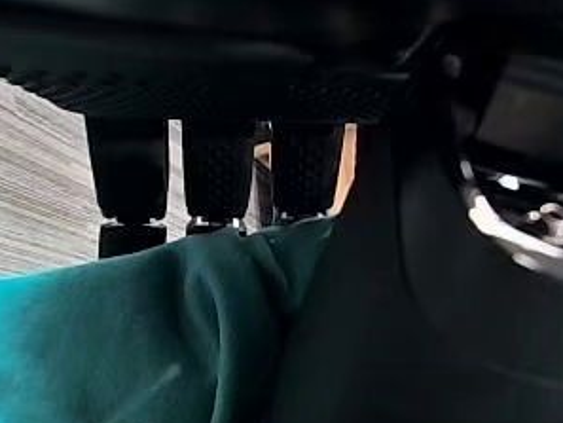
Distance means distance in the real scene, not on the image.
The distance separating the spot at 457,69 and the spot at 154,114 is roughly 4.5 cm.
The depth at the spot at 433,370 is 7.4 cm.
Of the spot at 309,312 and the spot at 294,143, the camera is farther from the spot at 294,143.
